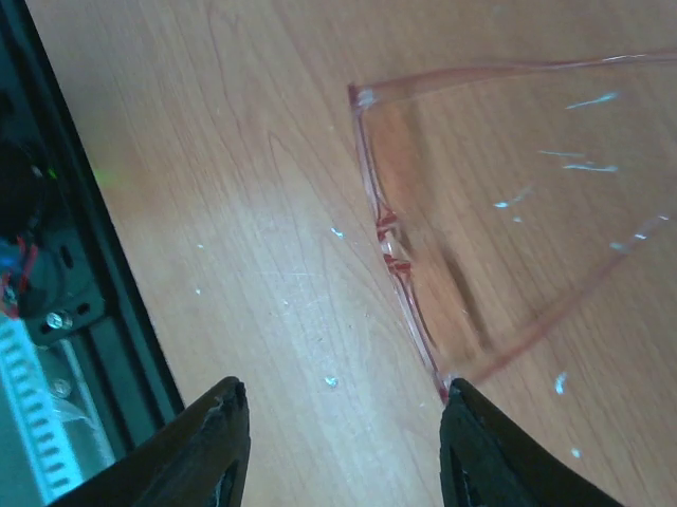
Going straight from the surface at column 615, row 98 to the surface at column 139, row 431 covers 32.1 centimeters.
The scene depth at the surface at column 139, row 431 is 26.2 centimeters.
The surface at column 621, row 135 is at a depth of 18.3 centimeters.
Judging by eye, the surface at column 390, row 188 is 21.3 centimeters from the camera.
The distance from the camera to the surface at column 542, row 155 is 19.2 centimeters.
The distance from the camera to the surface at column 316, row 77 is 22.1 centimeters.
Judging by eye, the surface at column 424, row 312 is 21.1 centimeters from the camera.
The estimated depth of the surface at column 615, row 98 from the camera is 18.3 centimeters.
